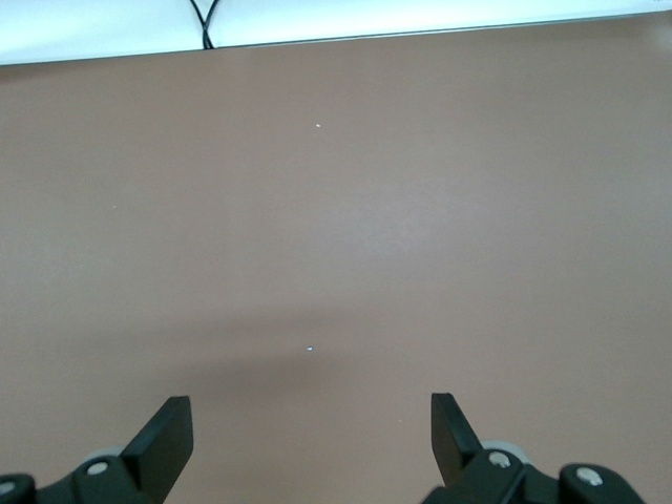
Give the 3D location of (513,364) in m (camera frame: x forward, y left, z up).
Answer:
(0.615, -0.267, -0.169)

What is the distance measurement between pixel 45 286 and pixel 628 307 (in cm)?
89.6

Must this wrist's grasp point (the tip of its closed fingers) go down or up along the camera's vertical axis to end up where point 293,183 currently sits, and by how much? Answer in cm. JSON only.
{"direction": "up", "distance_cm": 16.7}

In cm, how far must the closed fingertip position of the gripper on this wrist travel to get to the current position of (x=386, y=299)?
46.2

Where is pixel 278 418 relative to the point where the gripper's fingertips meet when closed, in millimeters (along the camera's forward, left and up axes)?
(454, 81, -192)

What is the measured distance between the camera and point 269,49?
62.3 cm

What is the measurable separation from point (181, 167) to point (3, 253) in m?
0.307

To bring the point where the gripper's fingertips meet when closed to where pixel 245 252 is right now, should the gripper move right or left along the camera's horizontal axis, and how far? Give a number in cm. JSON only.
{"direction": "left", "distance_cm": 13.2}

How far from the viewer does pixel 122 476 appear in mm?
100

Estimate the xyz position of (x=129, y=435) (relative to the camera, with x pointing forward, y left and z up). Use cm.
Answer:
(61.8, 32.1, -27.9)

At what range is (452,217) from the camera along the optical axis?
24.33 inches

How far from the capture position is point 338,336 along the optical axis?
619 mm

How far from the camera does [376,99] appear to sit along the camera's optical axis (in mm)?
620

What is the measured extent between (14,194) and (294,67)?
1.566 ft

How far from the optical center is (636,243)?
615mm

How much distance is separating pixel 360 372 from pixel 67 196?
0.527 m

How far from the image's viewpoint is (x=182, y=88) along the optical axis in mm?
624

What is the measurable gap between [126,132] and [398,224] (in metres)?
0.442

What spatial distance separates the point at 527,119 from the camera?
0.618 metres

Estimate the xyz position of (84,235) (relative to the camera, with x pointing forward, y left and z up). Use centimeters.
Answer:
(62.3, 39.3, 2.8)

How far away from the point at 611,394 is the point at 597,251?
0.717 ft

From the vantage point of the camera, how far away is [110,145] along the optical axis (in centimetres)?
62.4
